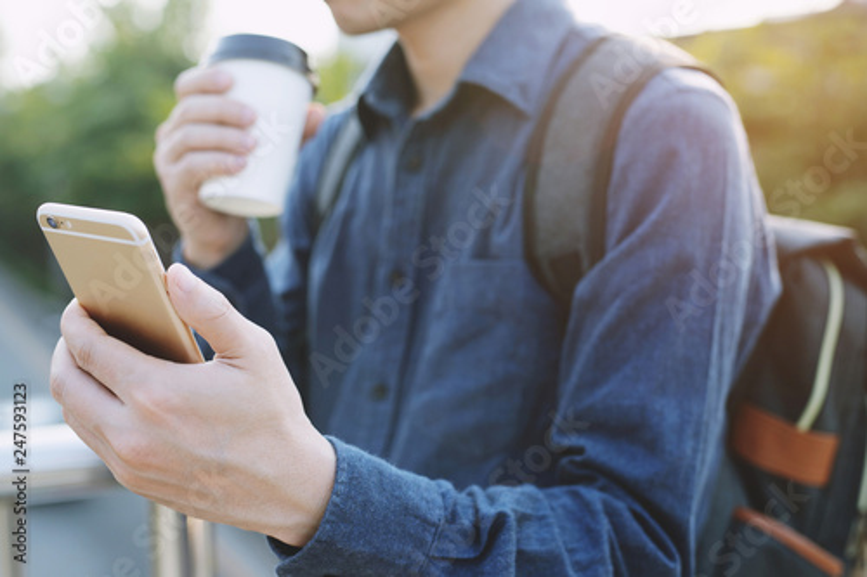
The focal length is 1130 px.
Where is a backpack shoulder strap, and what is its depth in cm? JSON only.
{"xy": [583, 156], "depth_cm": 72.6}
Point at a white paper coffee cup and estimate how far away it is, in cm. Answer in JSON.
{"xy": [274, 127], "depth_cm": 83.2}
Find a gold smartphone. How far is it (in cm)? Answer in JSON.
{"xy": [118, 278], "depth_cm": 57.9}
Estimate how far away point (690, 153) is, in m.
0.693
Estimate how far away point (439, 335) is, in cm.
80.0
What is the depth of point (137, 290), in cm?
57.3
